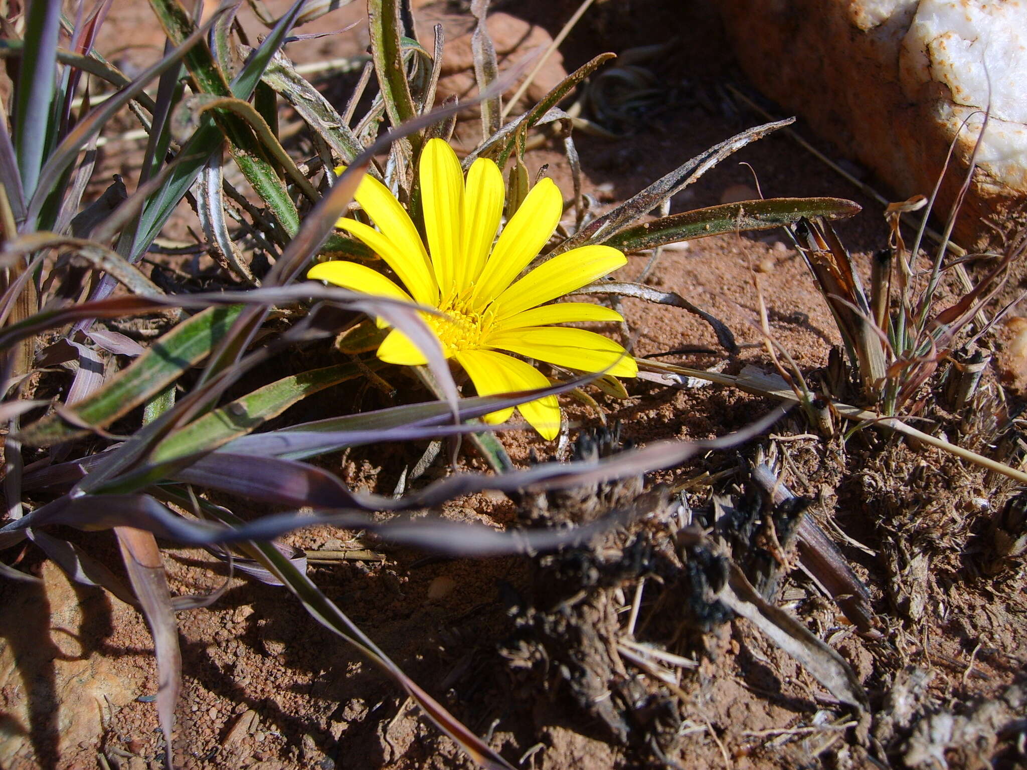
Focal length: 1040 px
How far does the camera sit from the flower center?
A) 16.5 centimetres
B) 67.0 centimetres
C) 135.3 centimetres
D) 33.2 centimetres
A)
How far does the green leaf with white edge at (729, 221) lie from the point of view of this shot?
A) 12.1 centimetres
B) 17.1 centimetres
B)
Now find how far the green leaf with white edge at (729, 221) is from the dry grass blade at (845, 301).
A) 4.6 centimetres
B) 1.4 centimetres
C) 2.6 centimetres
C)
